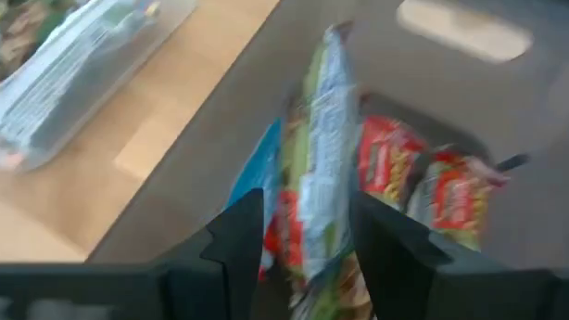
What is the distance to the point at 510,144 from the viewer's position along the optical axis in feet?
0.559

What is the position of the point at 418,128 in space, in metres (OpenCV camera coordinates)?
(0.085, -0.020, 0.191)

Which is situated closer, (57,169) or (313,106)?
(313,106)

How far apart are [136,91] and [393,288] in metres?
0.194

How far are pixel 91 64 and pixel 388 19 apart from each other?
0.577ft

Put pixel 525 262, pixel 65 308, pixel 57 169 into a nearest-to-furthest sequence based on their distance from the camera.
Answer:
pixel 65 308 < pixel 525 262 < pixel 57 169

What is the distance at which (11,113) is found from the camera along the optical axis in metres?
0.168

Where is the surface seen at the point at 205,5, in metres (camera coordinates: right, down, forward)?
(-0.061, -0.119, 0.228)

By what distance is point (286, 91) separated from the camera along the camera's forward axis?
198 millimetres

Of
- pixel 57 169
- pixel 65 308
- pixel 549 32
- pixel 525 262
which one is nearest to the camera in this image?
pixel 65 308

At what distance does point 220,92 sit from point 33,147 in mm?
113

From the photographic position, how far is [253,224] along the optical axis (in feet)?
0.289

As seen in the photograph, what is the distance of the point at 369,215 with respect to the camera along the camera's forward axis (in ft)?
0.288

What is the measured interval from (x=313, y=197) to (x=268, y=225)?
0.025 meters

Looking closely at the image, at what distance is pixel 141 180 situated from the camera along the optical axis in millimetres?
177

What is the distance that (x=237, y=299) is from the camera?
72 mm

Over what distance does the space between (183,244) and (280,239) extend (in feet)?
0.234

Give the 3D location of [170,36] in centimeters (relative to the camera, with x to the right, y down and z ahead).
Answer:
(-8.4, -9.0, 21.6)

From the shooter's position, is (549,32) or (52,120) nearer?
(549,32)

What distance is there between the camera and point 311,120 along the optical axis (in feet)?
0.438

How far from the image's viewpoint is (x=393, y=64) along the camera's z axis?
0.176 meters

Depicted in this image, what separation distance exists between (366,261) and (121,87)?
191 mm

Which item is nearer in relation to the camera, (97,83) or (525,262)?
(525,262)
